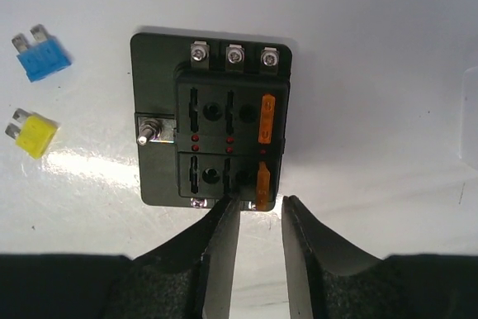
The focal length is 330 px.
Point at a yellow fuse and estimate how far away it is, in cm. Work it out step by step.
Position in the image: (34, 137)
Endpoints: (11, 123), (48, 143)
Size in pixels = sqrt((48 - 11)^2 + (143 - 123)^2) = 42 px
Actual size ≈ 2.0 cm
Depth = focal length * actual size / size in pixels = 330 * 2.0 / 42 = 15.7 cm
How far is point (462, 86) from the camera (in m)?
0.155
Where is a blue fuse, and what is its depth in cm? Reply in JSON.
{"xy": [43, 59], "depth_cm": 14.1}
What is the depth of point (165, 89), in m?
0.146
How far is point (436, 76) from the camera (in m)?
0.152
